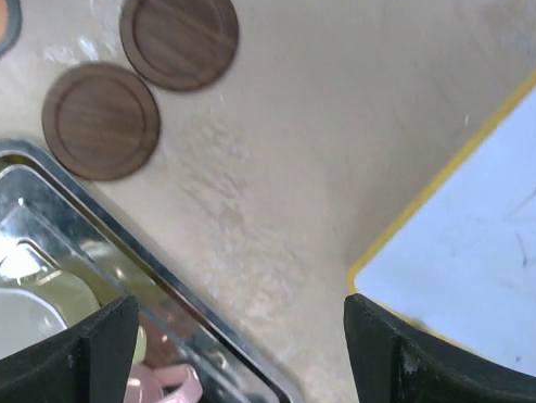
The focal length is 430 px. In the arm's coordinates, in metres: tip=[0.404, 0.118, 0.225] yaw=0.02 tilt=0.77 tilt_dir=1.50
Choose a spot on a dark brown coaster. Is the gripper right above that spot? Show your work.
Dark brown coaster: at (179, 34)
Spot straight below the gripper: (221, 243)
Gap right in the picture ≈ -0.031 m
Gap up in the picture ≈ 0.163 m
Picture right, in the arm's axes = (cos(yaw), sin(yaw)) = (cos(0.02), sin(0.02)) = (1.000, 0.020)
Picture up, in the arm's axes = (-sin(yaw), cos(yaw)) = (-0.020, 1.000)
Move = gap right × picture right + gap up × picture up = -0.031 × (1.000, 0.020) + 0.163 × (-0.020, 1.000) = (-0.034, 0.162) m
Goal = tip + move = (0.404, 0.118) + (-0.034, 0.162) = (0.370, 0.280) m
Length of the move = √((-0.034)² + 0.162²) = 0.166 m
Lined up (within 0.02 m)? 0.166 ≥ 0.02, so no
